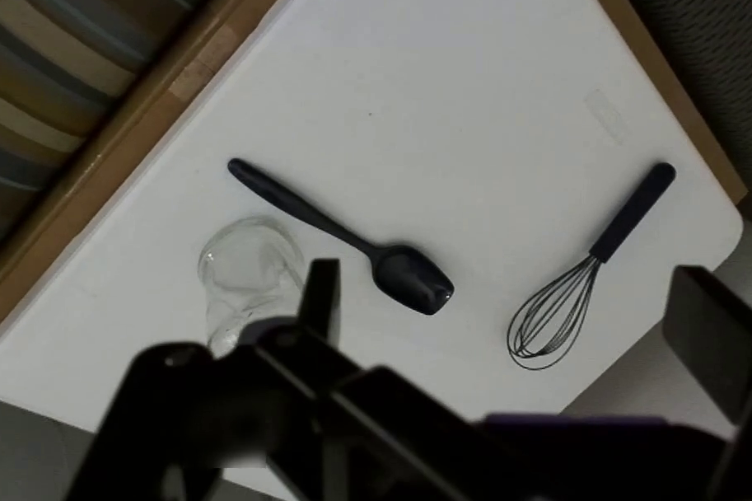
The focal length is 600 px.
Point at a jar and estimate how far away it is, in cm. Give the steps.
Pixel: (250, 270)
Endpoints: (206, 301), (299, 249)
Size in the image = sqrt((299 - 206)**2 + (301 - 249)**2) = 107 px
Real size ~ 8.6 cm
Depth = focal length * real size / size in the image = 600 * 8.6 / 107 = 48.2 cm
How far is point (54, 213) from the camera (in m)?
0.506
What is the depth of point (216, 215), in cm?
50.9
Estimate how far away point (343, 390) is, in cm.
9.2
